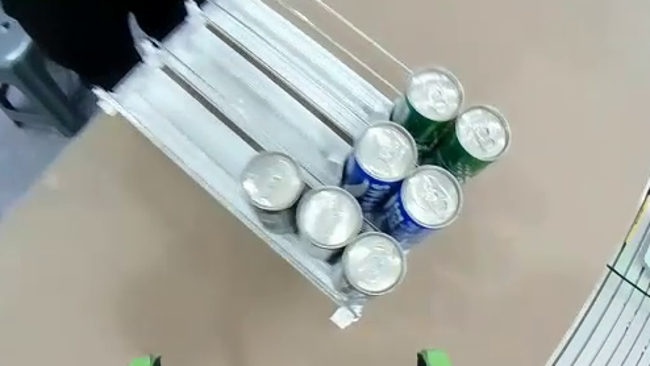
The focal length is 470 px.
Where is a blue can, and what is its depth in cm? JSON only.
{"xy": [384, 157], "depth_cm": 37.9}
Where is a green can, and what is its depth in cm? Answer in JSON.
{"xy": [475, 144], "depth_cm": 38.2}
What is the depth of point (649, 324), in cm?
62.3
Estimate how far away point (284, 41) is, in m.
0.545
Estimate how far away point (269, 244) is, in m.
0.493
